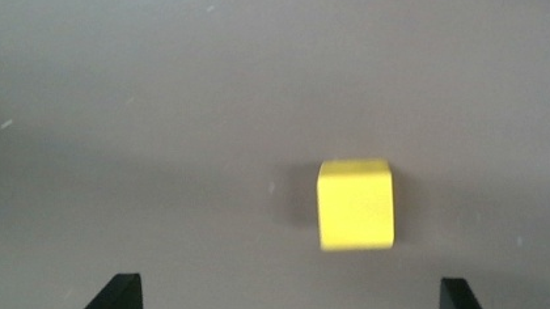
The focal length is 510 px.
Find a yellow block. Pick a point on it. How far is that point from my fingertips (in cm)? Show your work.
Where the fingertips would meet: pixel (296, 289), depth ≈ 16.4 cm
Yellow block: pixel (354, 187), depth ≈ 34.3 cm
Forward = object depth - fingertip depth = 34.3 - 16.4 = 17.9 cm
Right of the fingertips ≈ 2.8 cm
Down from the fingertips ≈ -0.4 cm
Distance = sqrt(forward^2 + right^2 + down^2) = sqrt(17.9^2 + 2.8^2 + (-0.4)^2) = 18.1 cm
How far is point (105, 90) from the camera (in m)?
0.395
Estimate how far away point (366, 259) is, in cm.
39.4
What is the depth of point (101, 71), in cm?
39.3
